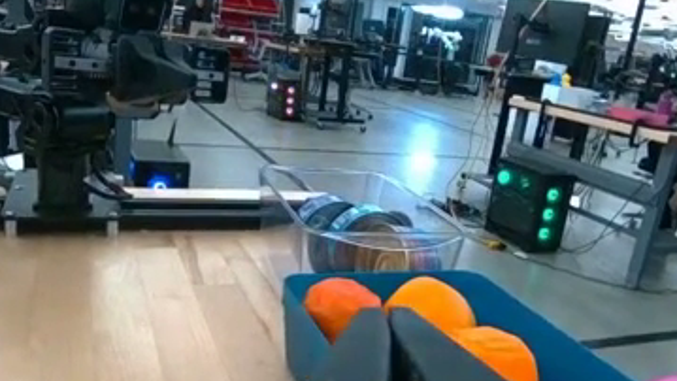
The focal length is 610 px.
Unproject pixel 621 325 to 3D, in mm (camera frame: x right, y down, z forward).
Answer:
(1260, 601, 2703)

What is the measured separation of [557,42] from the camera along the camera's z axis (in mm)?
3974

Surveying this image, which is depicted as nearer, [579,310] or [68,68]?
[68,68]

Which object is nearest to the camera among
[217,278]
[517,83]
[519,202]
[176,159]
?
[217,278]

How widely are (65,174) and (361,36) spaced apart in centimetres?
556.0

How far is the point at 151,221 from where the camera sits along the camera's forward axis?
739 millimetres

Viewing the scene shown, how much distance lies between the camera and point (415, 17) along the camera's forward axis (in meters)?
5.941

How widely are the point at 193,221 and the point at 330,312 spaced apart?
36.8 centimetres

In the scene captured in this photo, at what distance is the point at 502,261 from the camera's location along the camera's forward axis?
3.366m

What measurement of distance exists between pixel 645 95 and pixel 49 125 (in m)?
3.476

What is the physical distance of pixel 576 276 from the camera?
3272 millimetres

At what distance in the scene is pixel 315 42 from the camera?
5822 mm

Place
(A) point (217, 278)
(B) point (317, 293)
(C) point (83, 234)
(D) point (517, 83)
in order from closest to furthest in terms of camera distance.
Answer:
(B) point (317, 293) < (A) point (217, 278) < (C) point (83, 234) < (D) point (517, 83)

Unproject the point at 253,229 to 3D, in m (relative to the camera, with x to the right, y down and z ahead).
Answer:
(-0.110, 0.051, 0.793)

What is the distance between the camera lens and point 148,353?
1.530 ft

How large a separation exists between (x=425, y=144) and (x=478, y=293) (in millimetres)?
5006

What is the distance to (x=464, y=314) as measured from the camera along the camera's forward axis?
47.2cm

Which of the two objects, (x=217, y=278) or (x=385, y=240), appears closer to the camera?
(x=385, y=240)

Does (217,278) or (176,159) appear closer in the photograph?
(217,278)

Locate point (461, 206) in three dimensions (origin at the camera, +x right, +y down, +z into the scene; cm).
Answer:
(83.1, 11.3, 417.9)

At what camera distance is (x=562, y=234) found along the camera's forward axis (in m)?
3.619

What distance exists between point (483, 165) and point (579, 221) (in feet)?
2.976

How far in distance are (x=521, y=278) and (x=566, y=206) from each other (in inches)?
27.21
